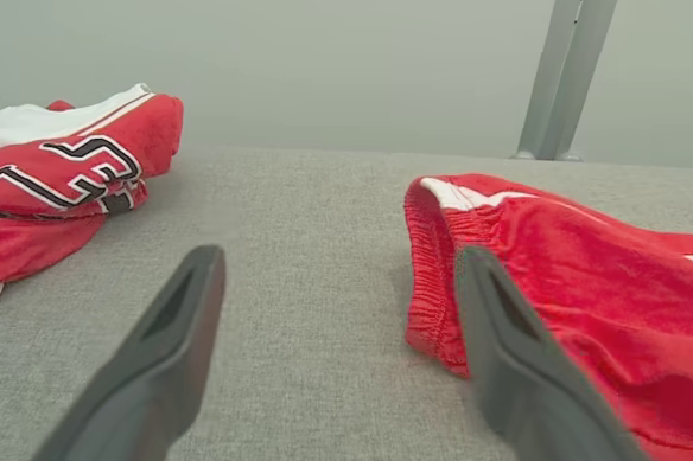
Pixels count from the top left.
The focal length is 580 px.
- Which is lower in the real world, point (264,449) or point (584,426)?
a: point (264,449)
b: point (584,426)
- a
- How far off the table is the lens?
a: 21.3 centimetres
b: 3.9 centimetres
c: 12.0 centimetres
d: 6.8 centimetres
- a
